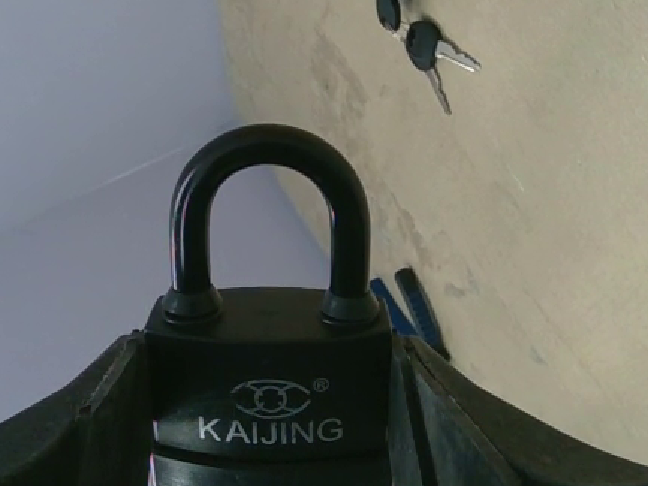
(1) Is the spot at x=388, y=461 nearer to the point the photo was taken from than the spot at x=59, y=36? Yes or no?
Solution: Yes.
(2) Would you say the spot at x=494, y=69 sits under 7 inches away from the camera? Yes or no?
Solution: No.
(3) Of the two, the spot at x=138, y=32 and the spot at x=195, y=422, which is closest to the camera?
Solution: The spot at x=195, y=422.
